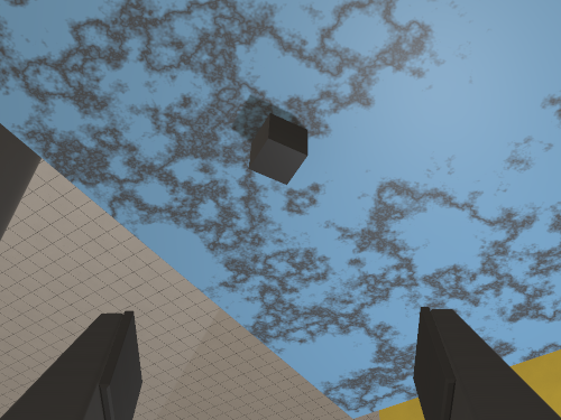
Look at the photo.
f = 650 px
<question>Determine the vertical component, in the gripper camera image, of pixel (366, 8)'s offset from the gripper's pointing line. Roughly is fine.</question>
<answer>Up: 2 centimetres.</answer>
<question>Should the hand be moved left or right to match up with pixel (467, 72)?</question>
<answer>Right.</answer>
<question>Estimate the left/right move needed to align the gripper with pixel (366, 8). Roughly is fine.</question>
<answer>Right: 5 centimetres.</answer>
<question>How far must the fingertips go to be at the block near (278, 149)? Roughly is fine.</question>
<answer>29 centimetres.</answer>
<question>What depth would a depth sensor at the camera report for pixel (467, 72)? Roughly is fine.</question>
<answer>40 centimetres.</answer>
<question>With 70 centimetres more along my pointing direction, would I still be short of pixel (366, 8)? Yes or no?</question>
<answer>No.</answer>
